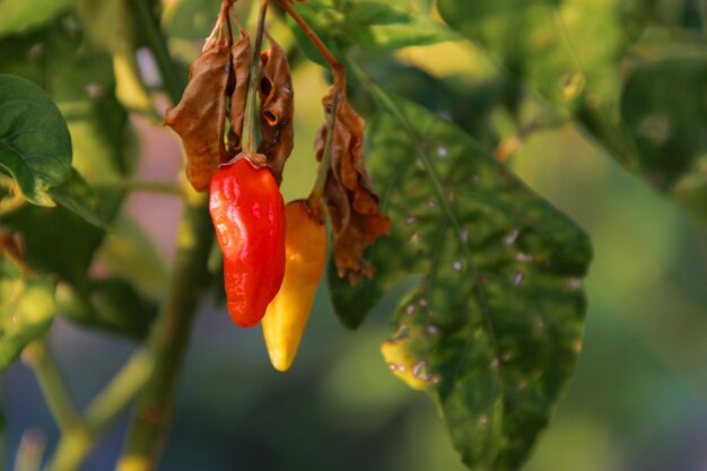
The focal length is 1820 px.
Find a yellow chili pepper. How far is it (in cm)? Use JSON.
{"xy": [296, 284], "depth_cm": 41.7}
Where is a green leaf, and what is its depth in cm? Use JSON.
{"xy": [472, 286], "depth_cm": 48.0}
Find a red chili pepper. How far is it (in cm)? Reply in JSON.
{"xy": [250, 235], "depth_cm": 38.8}
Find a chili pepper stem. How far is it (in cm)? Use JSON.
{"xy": [325, 160], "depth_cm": 42.4}
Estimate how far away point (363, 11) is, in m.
0.441
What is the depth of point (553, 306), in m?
0.476
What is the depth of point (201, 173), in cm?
40.7
